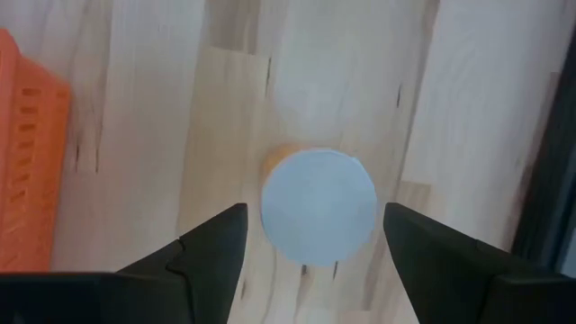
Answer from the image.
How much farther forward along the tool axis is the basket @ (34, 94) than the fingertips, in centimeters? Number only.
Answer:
1.7
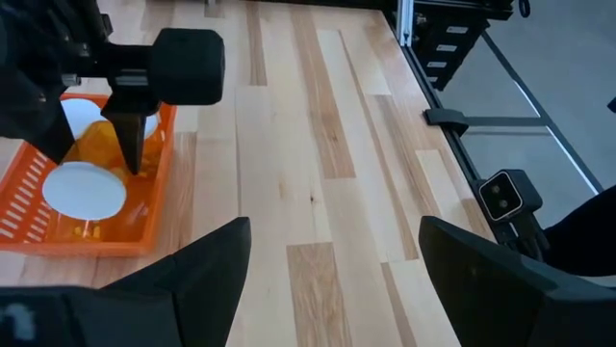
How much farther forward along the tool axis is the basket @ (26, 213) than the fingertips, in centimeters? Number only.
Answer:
12.2
